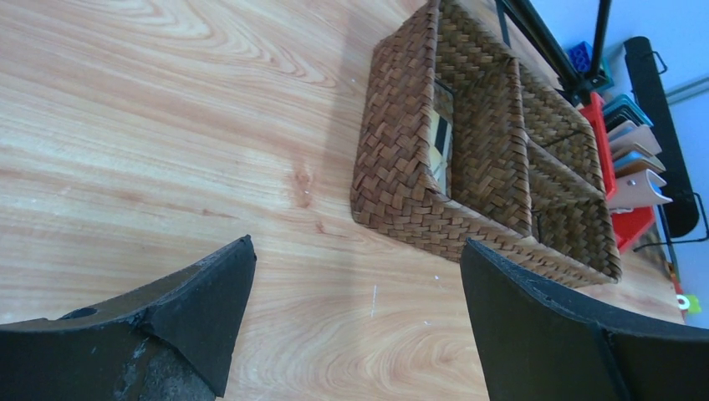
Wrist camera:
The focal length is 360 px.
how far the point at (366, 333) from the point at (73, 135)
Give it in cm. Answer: approximately 20.6 cm
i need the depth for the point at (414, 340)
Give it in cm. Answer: approximately 27.2 cm
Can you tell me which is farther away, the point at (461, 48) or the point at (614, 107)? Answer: the point at (614, 107)
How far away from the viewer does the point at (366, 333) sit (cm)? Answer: approximately 24.9 cm
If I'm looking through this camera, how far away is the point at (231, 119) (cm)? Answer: approximately 23.5 cm
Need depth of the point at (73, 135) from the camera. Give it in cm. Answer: approximately 18.1 cm
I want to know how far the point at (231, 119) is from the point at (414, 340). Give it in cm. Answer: approximately 20.5 cm
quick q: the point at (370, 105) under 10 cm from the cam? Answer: no
